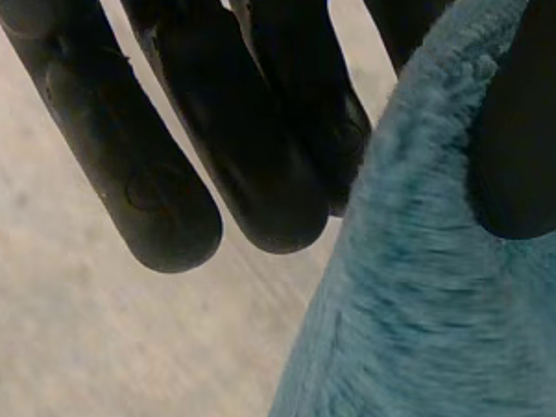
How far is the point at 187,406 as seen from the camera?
677 mm

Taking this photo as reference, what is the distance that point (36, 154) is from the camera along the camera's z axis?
2.282 ft

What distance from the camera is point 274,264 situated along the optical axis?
2.348ft

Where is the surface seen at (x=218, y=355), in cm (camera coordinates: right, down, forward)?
(-5.5, 14.0, 69.1)

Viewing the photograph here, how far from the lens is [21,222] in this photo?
0.683m

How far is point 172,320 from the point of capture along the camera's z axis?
68.9 centimetres

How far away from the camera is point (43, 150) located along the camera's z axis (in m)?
0.698

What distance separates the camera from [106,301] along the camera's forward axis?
2.239ft

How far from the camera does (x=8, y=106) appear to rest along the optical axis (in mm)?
699

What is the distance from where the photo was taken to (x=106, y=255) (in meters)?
0.690
